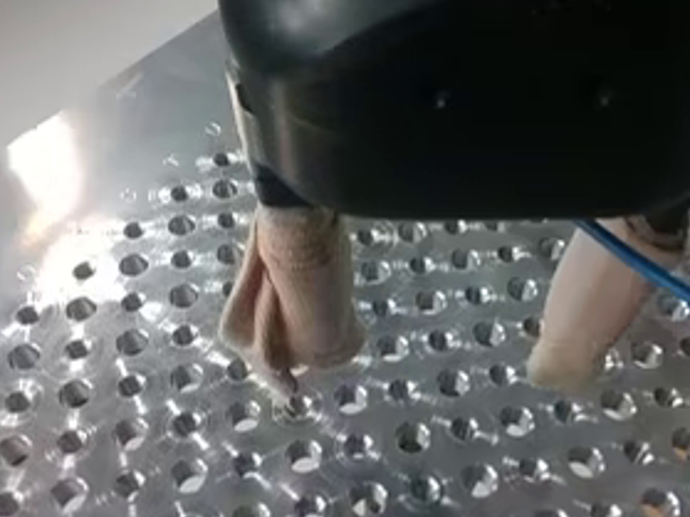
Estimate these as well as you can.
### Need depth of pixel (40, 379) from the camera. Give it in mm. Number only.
210

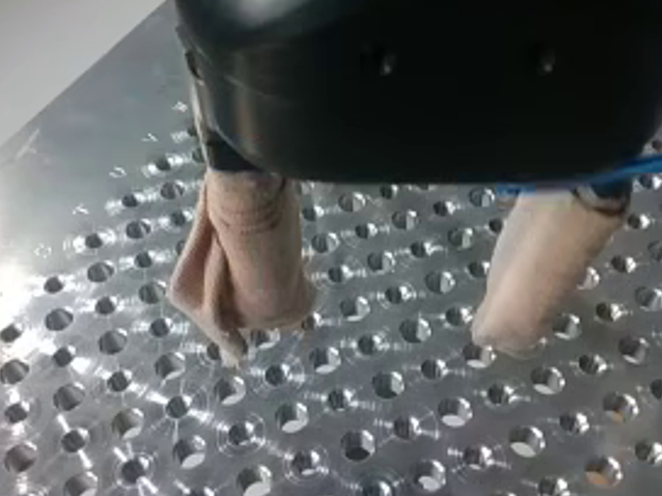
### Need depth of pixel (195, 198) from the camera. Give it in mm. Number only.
261

